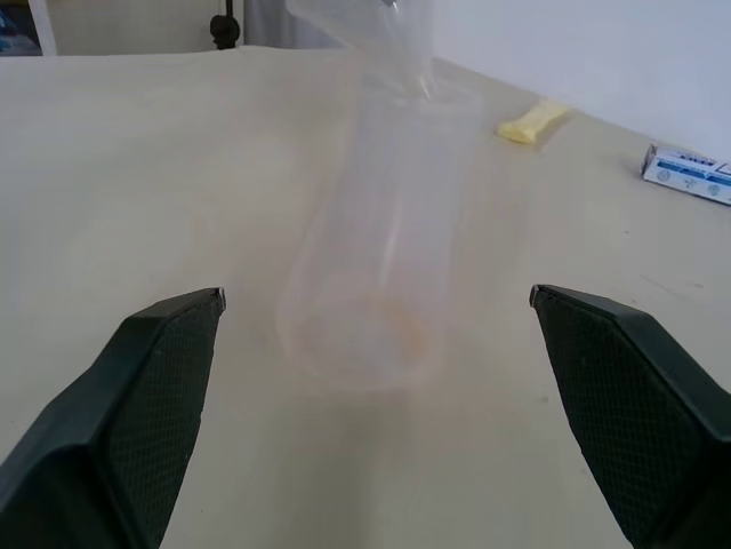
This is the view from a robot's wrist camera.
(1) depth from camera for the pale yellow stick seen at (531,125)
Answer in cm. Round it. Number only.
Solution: 60
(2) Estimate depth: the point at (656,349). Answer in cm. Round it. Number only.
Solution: 7
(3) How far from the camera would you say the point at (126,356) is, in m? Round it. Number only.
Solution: 0.06
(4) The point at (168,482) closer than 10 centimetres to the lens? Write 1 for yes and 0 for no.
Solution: 1
